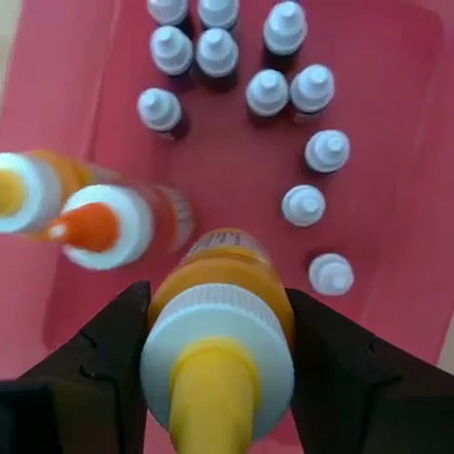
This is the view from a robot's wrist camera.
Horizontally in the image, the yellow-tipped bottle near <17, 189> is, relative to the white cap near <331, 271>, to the left.
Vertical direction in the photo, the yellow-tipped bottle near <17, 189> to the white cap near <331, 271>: down.
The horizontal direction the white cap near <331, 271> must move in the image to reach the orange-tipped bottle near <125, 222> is left.
